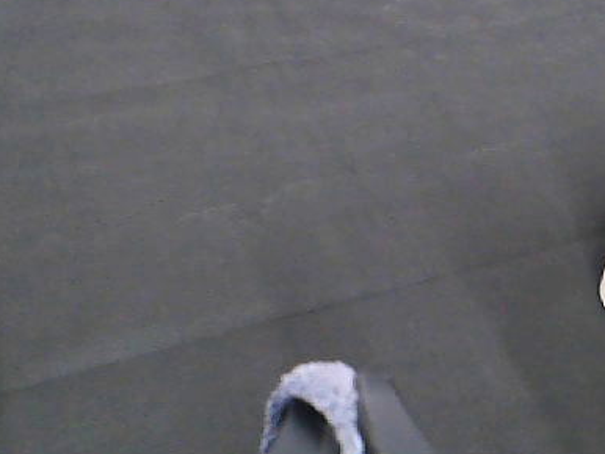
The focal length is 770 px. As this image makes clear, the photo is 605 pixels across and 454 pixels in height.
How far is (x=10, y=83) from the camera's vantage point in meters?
0.763

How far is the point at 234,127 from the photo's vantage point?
28.73 inches

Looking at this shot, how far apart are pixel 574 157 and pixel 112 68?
457 mm

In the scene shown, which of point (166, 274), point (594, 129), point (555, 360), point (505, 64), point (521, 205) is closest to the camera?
point (555, 360)

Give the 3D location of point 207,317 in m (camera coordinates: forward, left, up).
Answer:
(0.592, 0.072, -0.069)

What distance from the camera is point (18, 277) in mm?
614

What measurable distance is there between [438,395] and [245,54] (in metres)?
0.422

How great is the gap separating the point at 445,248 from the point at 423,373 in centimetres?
12.2

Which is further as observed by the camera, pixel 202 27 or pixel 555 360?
pixel 202 27

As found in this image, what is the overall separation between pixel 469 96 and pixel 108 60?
36.3 cm

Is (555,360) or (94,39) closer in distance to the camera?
(555,360)

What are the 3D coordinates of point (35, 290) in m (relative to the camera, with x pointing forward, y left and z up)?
(0.606, 0.204, -0.049)

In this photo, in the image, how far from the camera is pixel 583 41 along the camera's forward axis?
2.719 feet

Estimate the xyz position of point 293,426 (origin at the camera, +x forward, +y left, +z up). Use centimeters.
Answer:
(9.9, 0.1, -2.5)

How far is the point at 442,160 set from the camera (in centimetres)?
70.7

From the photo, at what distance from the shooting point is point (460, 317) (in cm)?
59.5

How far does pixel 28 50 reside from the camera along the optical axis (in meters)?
0.797

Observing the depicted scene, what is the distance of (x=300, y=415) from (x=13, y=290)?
0.551 meters

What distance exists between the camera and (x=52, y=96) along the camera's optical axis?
2.468ft

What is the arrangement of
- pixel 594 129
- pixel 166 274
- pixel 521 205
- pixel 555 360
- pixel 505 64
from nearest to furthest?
pixel 555 360 → pixel 166 274 → pixel 521 205 → pixel 594 129 → pixel 505 64

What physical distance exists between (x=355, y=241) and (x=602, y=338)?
0.208 meters

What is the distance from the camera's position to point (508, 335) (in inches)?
22.98

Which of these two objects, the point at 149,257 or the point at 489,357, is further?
the point at 149,257
